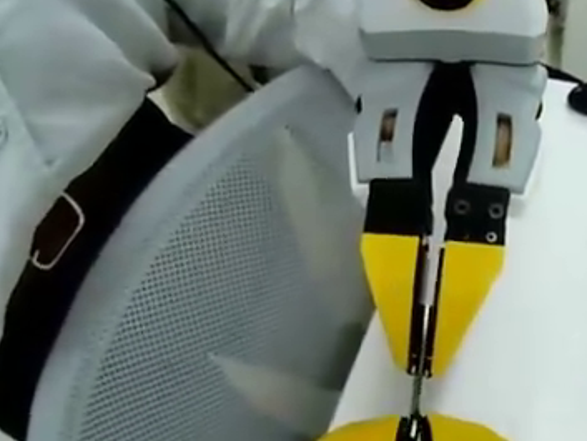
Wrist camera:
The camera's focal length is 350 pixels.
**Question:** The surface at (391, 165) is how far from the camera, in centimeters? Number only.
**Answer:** 12.8

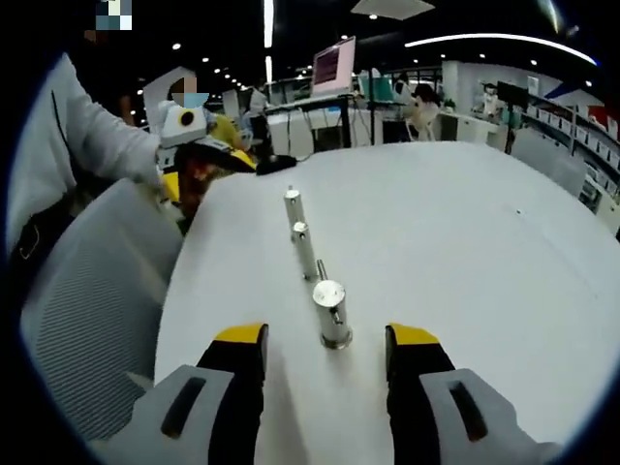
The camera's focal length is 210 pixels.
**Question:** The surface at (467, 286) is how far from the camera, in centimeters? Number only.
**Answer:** 16.8

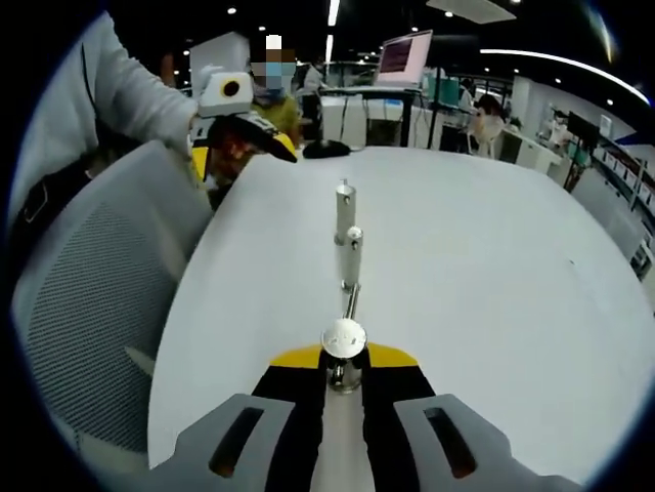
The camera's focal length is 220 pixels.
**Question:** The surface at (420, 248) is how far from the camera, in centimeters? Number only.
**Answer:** 23.7

